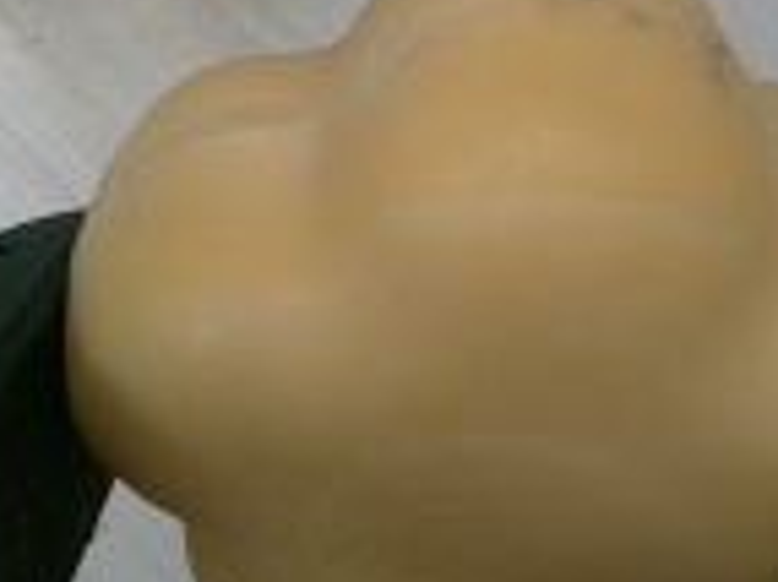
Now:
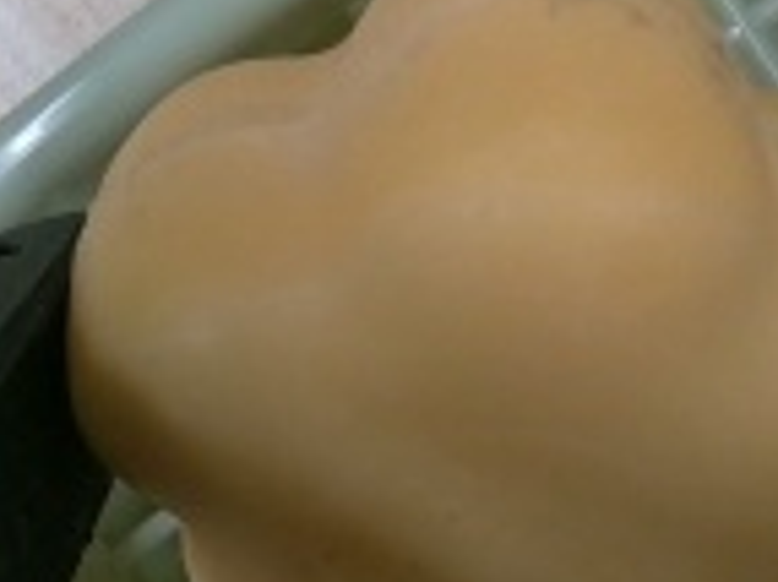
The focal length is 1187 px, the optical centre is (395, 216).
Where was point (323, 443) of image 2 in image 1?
moved
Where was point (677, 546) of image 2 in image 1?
moved
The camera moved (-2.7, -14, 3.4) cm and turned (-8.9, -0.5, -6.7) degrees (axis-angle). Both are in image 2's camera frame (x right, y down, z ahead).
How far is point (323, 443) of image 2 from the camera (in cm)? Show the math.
Same point in image 1: it moved, so can't triangulate
Depth ≈ 7.2 cm
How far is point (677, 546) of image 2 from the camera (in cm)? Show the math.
Same point in image 1: it moved, so can't triangulate
Depth ≈ 7.3 cm
